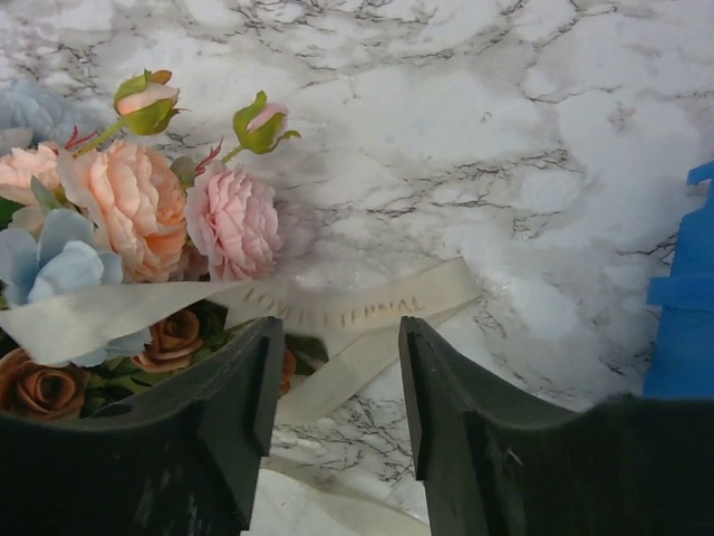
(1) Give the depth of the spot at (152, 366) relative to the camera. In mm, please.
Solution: about 242 millimeters
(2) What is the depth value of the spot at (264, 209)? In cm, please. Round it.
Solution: about 23 centimeters
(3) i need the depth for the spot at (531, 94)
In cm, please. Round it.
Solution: about 27 centimeters
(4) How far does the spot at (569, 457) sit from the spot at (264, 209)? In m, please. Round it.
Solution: about 0.21 meters
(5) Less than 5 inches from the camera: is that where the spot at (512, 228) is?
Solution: no
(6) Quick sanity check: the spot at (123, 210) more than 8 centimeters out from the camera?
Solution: yes
